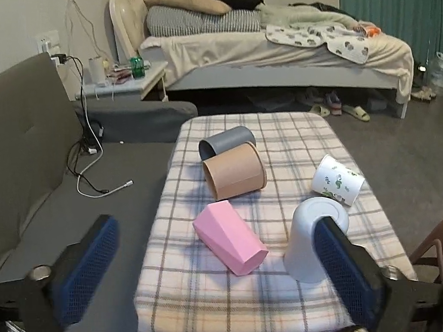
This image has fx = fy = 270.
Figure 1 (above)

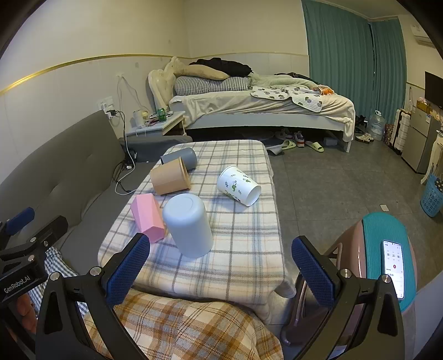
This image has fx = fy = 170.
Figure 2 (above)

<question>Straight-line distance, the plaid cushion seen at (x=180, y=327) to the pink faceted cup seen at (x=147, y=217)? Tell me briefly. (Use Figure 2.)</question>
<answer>The distance is about 21.4 cm.</answer>
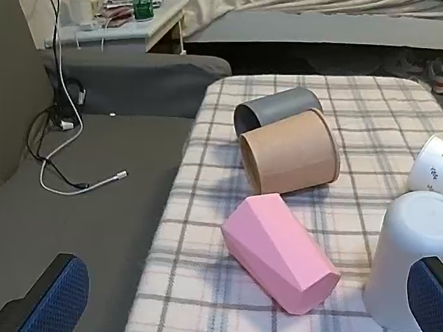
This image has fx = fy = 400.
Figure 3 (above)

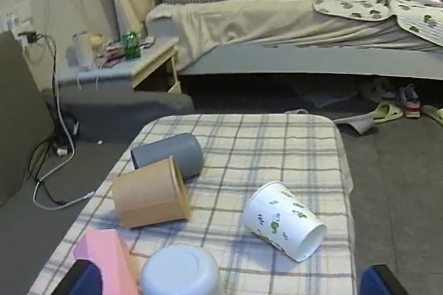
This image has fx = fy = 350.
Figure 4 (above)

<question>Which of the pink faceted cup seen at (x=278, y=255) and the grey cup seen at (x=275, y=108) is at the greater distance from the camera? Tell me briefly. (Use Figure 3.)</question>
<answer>It would be the grey cup.</answer>
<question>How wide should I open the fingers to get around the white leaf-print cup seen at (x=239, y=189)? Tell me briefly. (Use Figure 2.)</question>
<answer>Around 6.0 cm across.</answer>
